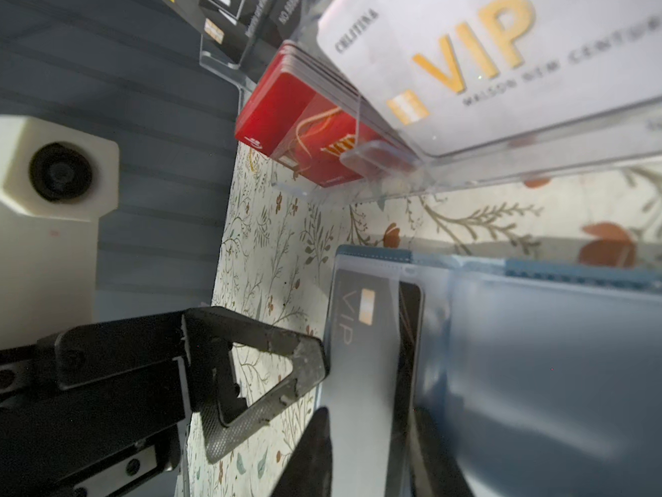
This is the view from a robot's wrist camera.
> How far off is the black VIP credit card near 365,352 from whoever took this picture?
0.120 meters
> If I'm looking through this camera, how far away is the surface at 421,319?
0.099 meters
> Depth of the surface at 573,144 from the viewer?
0.069 meters
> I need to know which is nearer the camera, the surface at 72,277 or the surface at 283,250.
the surface at 72,277
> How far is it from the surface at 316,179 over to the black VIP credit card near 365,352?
0.095 meters
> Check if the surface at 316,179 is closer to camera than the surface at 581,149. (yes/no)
no
